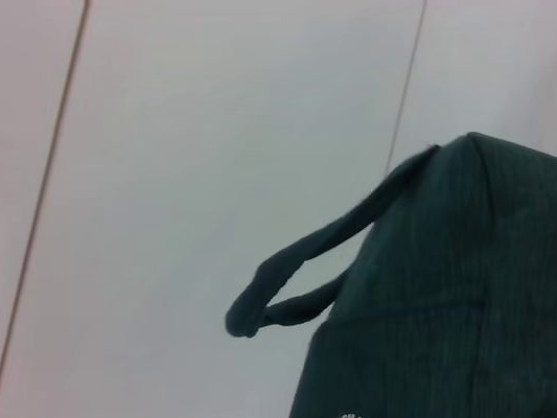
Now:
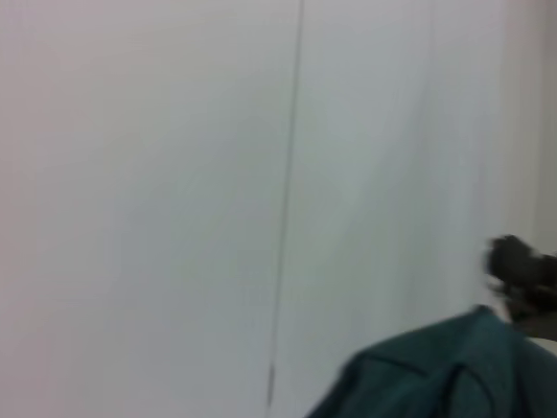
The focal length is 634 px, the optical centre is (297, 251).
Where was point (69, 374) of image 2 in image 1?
[159, 274]
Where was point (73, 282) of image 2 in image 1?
[171, 186]
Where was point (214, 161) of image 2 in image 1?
[322, 86]
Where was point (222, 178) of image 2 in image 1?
[327, 105]
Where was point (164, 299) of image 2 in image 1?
[256, 218]
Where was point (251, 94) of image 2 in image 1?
[368, 21]
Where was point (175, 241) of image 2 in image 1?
[273, 163]
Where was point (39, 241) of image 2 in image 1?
[143, 140]
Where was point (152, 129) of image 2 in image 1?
[263, 43]
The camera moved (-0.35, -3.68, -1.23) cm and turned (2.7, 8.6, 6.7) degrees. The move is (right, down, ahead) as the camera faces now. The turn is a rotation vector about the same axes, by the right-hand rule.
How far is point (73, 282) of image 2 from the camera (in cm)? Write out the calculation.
Match in image 1: (171, 186)
Lens distortion: small
With the camera's turn undone = (171, 186) rotated by (-2.7, -8.6, -6.7) degrees = (64, 235)
Parallax in y = 235 - 282 = -47 px
Pixels from centre = 235 - 251 = -16 px
Depth = (focal length * move down - pixels from centre * move ahead) / parallax = (634 * (-3.68) - (-16) * (-1.23)) / (-47) = (-2333.12 - 19.68) / (-47) = -2352.8 / (-47) = 50.1 cm
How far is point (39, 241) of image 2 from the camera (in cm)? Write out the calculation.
Match in image 1: (143, 140)
Lens distortion: small
With the camera's turn undone = (143, 140) rotated by (-2.7, -8.6, -6.7) degrees = (28, 191)
Parallax in y = 191 - 241 = -50 px
Pixels from centre = 191 - 251 = -60 px
Depth = (focal length * move down - pixels from centre * move ahead) / parallax = (634 * (-3.68) - (-60) * (-1.23)) / (-50) = (-2333.12 - 73.8) / (-50) = -2406.92 / (-50) = 48.1 cm
